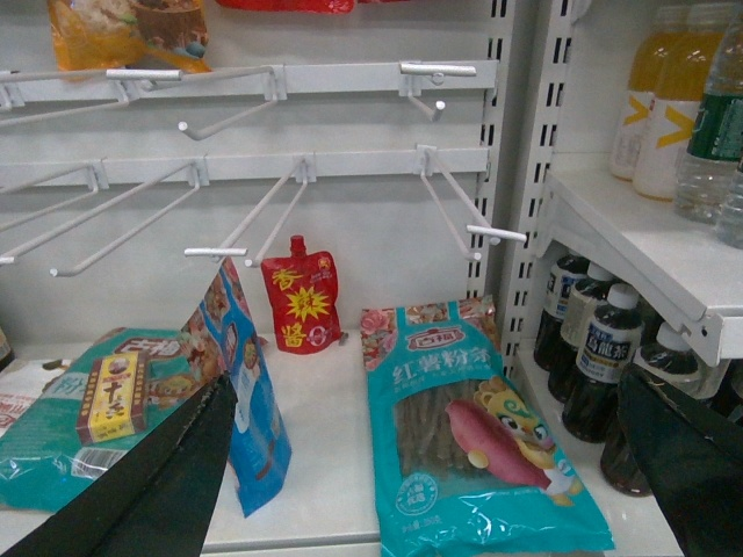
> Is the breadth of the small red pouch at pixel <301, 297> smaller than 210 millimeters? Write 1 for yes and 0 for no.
1
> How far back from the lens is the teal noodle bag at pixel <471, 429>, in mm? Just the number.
480
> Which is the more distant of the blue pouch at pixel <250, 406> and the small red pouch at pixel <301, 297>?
small red pouch
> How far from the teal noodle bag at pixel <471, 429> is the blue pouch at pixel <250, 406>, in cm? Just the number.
22.3
